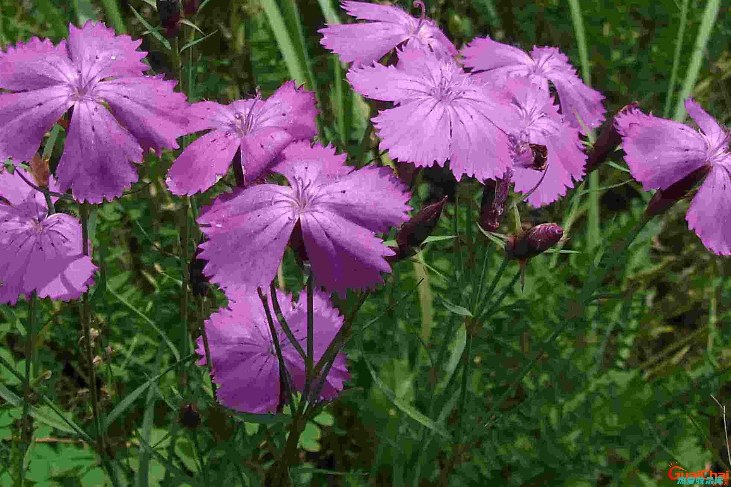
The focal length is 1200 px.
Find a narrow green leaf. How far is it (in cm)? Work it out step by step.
Location: (407, 407)
Endpoints: (364, 362), (450, 439)
Size in the image = sqrt((450 - 364)^2 + (439 - 362)^2) = 115 px
True size ≈ 2.2 cm
Depth = focal length * true size / size in the image = 1200 * 2.2 / 115 = 23.0 cm
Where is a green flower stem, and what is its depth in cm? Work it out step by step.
Location: (87, 338)
Endpoints: (81, 204), (103, 454)
Size in the image = sqrt((103 - 81)^2 + (454 - 204)^2) = 251 px
True size ≈ 4.8 cm
Depth = focal length * true size / size in the image = 1200 * 4.8 / 251 = 22.9 cm
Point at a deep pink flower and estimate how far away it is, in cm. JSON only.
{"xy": [94, 102], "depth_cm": 20.9}
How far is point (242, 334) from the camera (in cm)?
24.2
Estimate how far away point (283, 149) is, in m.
0.207
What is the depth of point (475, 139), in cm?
21.2
